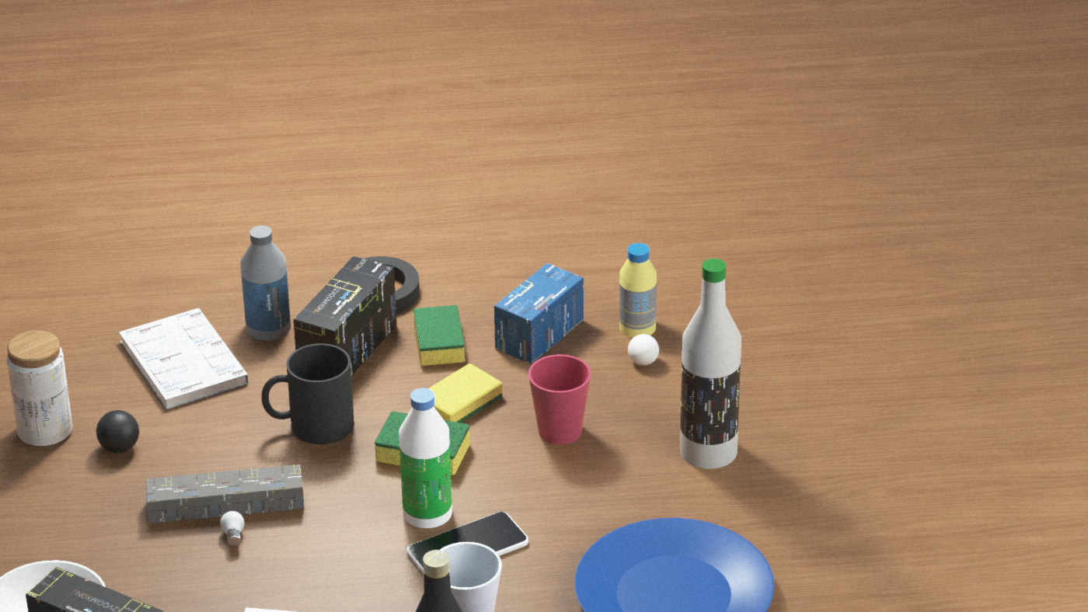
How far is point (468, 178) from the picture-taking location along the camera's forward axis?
437.3 centimetres

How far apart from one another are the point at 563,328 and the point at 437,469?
443 millimetres

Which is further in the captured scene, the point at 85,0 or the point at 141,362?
the point at 85,0

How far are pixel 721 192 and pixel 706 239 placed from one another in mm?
128

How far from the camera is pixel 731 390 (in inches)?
147.33

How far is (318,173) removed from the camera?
4.387m

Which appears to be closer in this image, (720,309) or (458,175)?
(720,309)

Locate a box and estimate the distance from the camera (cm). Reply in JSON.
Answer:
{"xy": [351, 311], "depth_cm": 392.8}

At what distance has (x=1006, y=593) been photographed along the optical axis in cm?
360.2

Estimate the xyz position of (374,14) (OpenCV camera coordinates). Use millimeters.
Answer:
(-280, -481, 4772)

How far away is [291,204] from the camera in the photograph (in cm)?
431.9

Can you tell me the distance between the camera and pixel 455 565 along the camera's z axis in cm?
356.5

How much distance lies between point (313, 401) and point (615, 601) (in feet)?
1.678

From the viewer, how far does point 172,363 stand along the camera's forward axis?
3.976m

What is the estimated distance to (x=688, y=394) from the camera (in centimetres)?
375.2

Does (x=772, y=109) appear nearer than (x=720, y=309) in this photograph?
No

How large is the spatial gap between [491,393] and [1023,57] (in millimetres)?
1226

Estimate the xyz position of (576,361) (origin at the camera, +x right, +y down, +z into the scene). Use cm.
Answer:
(4.3, 7.4, 384.3)
